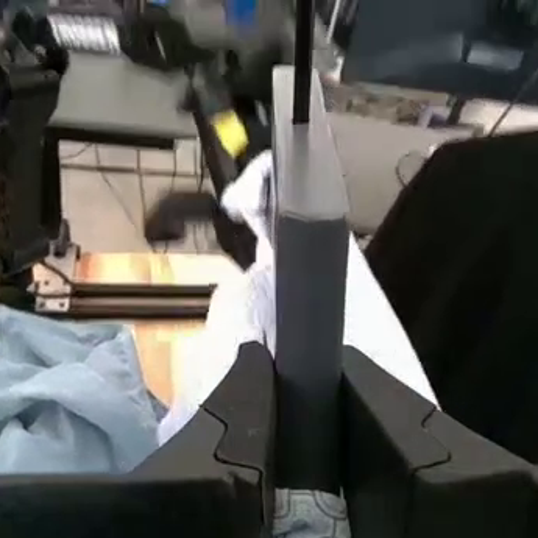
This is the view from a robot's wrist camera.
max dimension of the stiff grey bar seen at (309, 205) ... 6.9 cm
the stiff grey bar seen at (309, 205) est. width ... 1.1 cm
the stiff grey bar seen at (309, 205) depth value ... 7.9 cm
